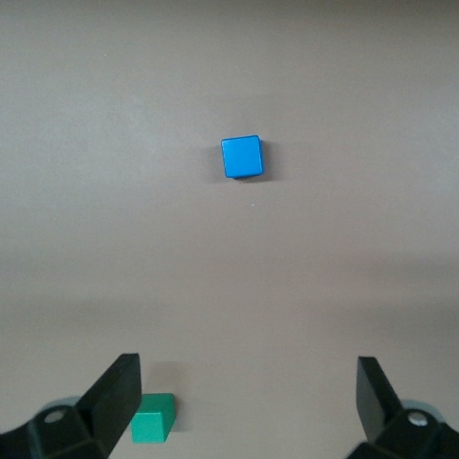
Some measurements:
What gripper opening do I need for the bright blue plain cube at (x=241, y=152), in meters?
0.05 meters
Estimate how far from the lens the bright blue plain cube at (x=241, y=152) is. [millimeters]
477 millimeters
